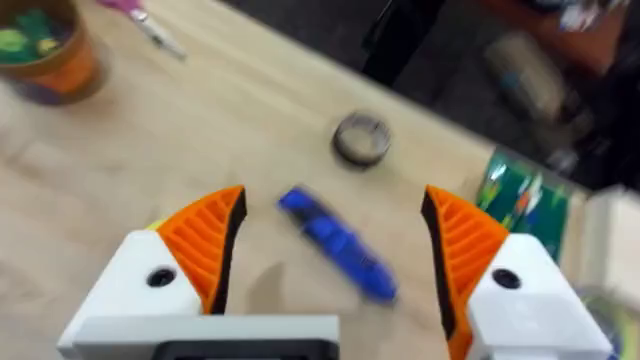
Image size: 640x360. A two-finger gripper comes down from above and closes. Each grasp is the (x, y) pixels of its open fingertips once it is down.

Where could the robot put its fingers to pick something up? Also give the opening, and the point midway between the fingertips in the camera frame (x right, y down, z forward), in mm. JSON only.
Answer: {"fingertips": [[475, 181], [499, 202]], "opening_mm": 53, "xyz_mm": [281, 30, 627]}

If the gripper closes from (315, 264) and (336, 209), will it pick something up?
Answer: Yes

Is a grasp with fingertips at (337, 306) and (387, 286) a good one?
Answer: No

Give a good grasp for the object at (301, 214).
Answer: [[319, 260], [352, 228]]

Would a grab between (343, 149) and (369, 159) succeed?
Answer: No

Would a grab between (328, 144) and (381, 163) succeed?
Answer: Yes

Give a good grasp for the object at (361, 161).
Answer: [[329, 146], [382, 161]]

